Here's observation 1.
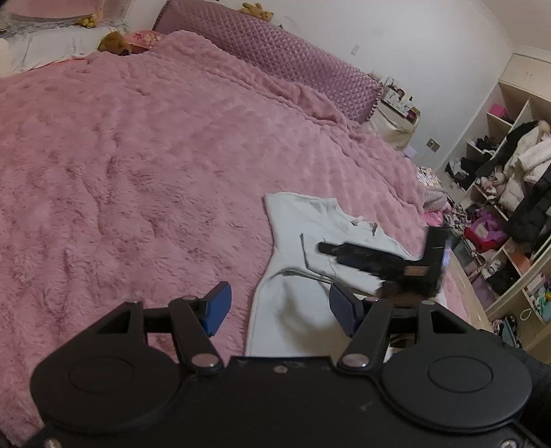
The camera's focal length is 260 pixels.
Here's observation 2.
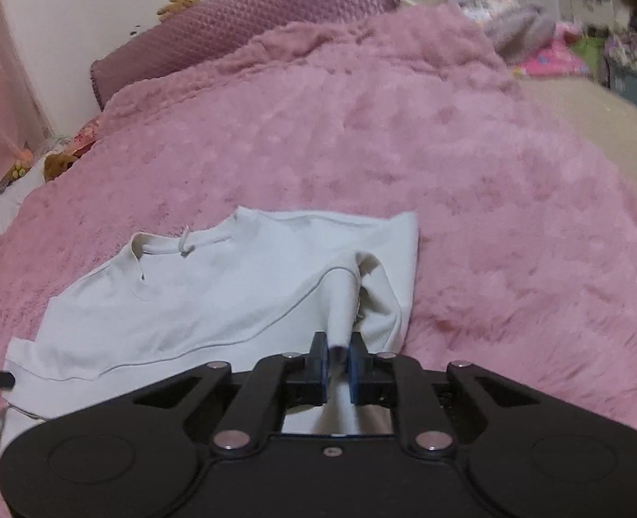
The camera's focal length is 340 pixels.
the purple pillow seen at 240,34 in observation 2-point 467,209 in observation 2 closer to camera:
point 467,209 in observation 2
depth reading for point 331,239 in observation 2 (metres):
0.29
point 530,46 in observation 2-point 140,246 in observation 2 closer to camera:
point 140,246 in observation 2
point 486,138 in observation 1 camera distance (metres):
2.13
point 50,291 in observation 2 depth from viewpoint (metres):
0.45
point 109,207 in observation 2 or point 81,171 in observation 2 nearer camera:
point 109,207 in observation 2
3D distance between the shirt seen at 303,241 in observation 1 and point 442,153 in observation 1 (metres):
2.63
